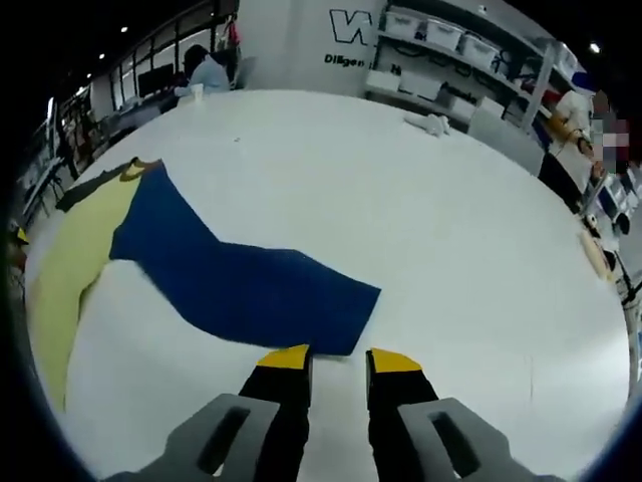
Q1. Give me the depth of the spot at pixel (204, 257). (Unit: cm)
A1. 16.4 centimeters

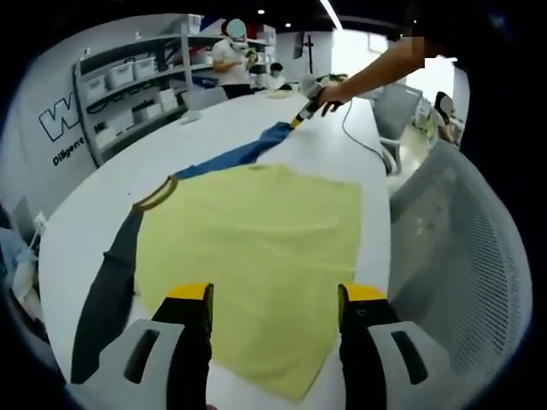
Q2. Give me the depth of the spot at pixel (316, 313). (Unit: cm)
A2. 17.4 centimeters

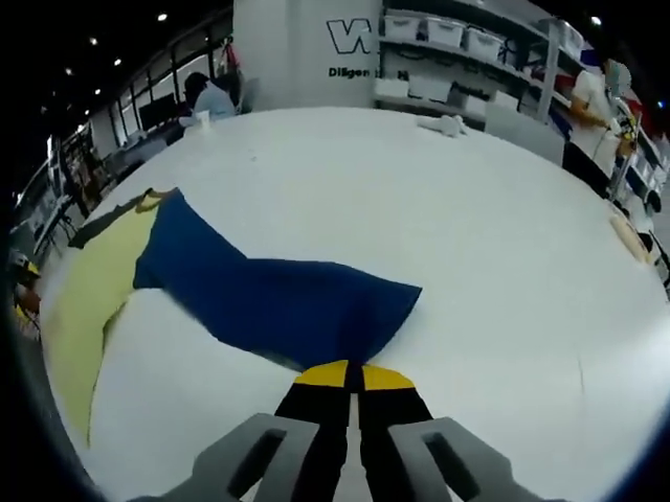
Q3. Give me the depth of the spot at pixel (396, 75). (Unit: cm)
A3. 162.9 centimeters

